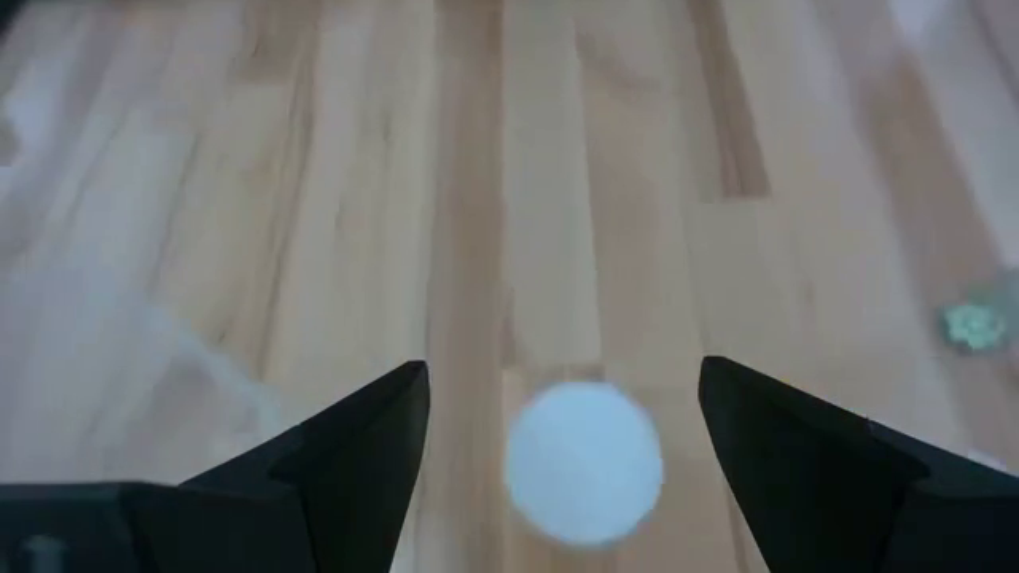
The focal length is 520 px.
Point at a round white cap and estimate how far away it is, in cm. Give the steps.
Position in the image: (585, 462)
Endpoints: (505, 464), (663, 464)
Span in pixels = 663 - 505 = 158 px
True span ≈ 4.4 cm
Distance from the camera = focal length × true span / span in pixels = 520 × 4.4 / 158 = 14.5 cm
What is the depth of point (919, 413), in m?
0.20
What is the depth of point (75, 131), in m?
0.32
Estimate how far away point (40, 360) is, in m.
0.25
